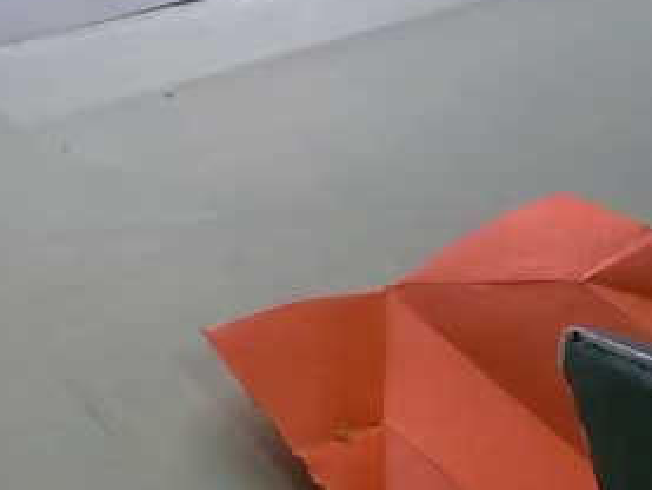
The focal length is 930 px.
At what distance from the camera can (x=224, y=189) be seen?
0.29 m

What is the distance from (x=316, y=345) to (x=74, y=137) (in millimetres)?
122

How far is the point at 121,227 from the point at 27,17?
140 millimetres

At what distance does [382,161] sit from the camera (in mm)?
318

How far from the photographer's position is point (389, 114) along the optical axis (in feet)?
1.14

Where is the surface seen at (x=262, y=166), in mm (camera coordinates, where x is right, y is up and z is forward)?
(-21, 25, 304)

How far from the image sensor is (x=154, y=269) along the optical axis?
0.25 m

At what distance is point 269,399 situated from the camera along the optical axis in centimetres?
20.9

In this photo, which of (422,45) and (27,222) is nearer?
(27,222)

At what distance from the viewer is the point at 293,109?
13.27 inches

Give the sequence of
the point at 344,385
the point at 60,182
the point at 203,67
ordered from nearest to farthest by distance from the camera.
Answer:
the point at 344,385 → the point at 60,182 → the point at 203,67

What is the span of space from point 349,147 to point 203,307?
0.10m

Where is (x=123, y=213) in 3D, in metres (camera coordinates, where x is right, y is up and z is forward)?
(-0.059, 0.009, 0.270)

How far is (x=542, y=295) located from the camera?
0.819 ft

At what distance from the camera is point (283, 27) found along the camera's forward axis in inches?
15.38

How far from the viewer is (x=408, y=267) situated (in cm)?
27.0

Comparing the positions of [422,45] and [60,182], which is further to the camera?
[422,45]

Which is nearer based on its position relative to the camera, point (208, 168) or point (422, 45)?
point (208, 168)

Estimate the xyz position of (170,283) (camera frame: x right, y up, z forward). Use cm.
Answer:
(-4.2, -1.0, 24.7)

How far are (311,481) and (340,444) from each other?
1.2cm

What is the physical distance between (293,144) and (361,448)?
13.5 cm

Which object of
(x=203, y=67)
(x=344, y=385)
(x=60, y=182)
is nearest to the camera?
(x=344, y=385)

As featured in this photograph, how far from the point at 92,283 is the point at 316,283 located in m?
0.06
